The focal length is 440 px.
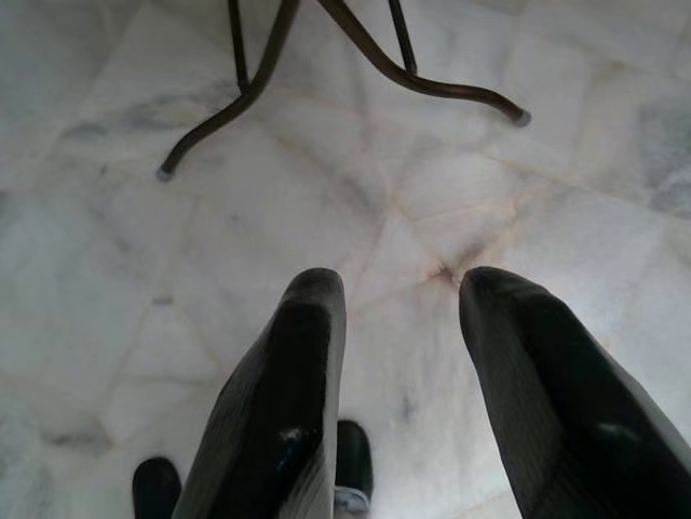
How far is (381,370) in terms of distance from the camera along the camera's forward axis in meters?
0.661

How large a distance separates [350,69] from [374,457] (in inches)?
26.60

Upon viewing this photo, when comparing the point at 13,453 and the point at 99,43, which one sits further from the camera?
the point at 99,43

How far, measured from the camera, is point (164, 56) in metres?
0.861

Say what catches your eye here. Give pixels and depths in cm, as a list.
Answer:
- dark curved table legs [367, 47]: 54.5 cm

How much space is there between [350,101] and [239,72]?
0.684ft

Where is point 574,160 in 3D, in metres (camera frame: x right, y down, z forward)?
(0.387, -0.164, 0.736)

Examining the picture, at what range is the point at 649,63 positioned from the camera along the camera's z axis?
816mm

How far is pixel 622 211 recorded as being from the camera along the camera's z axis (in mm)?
702

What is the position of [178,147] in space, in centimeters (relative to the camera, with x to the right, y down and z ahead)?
(-28.6, -18.6, 73.9)

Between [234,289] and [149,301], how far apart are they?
0.149 metres

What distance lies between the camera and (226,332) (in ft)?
2.280

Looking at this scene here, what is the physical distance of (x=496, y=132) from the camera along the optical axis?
2.487 ft

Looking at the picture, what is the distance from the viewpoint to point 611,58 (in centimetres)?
82.0

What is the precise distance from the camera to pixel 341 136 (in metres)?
0.781

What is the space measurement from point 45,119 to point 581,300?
102.7cm

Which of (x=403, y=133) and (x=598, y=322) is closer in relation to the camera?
(x=598, y=322)

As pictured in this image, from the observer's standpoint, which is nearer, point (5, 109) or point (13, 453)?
point (13, 453)
